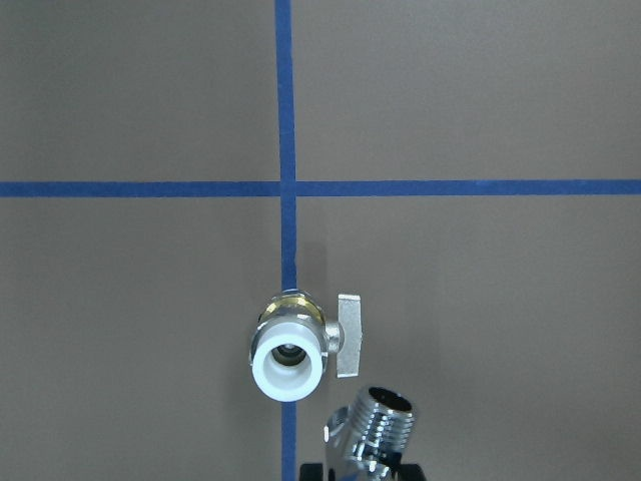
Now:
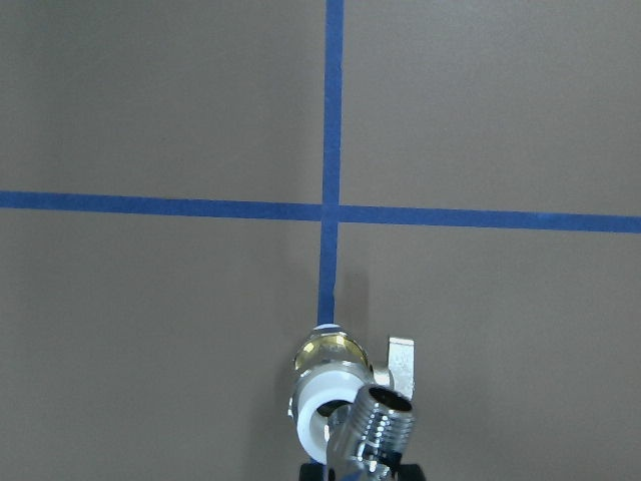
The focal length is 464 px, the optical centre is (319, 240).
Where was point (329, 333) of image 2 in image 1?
[289, 294]
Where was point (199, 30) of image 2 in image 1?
[161, 27]
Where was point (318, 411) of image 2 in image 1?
[273, 356]
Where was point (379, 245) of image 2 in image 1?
[334, 216]
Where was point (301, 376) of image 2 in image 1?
[258, 328]
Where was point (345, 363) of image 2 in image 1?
[299, 316]
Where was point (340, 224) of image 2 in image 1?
[297, 199]
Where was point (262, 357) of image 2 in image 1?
[234, 321]
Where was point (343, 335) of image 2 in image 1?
[302, 296]
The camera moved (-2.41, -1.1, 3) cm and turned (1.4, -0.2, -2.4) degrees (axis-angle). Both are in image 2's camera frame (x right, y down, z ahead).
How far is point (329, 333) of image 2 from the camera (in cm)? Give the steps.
In image 1: (289, 294)
Lens distortion: small
Without the rotation = (289, 294) rotated by (-1.4, 0.2, 2.4) degrees = (288, 304)
Shift in x = 288 - 329 = -41 px
Pixels from centre = 288 - 319 = -31 px
Depth = (focal length × move right - pixels from centre × move ahead) / shift = (464 × (-2.41) - (-31) × 3) / (-41) = (-1118.24 - (-93)) / (-41) = -1025.24 / (-41) = 25.0 cm
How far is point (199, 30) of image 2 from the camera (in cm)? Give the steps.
In image 1: (161, 27)
Lens distortion: small
Without the rotation = (161, 27) rotated by (-1.4, 0.2, 2.4) degrees = (173, 35)
Shift in x = 173 - 199 = -26 px
Pixels from centre = 173 - 319 = -146 px
Depth = (focal length × move right - pixels from centre × move ahead) / shift = (464 × (-2.41) - (-146) × 3) / (-26) = (-1118.24 - (-438)) / (-26) = -680.24 / (-26) = 26.2 cm
